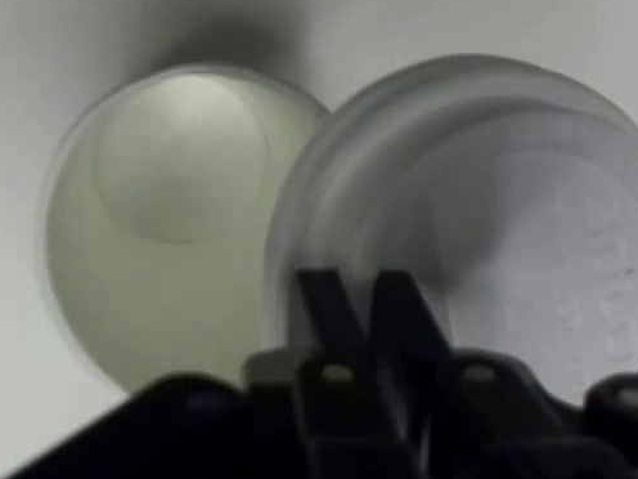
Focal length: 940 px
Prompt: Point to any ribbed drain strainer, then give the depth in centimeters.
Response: I can't spot any ribbed drain strainer.

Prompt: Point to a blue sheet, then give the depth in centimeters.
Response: This photo doesn't show any blue sheet.

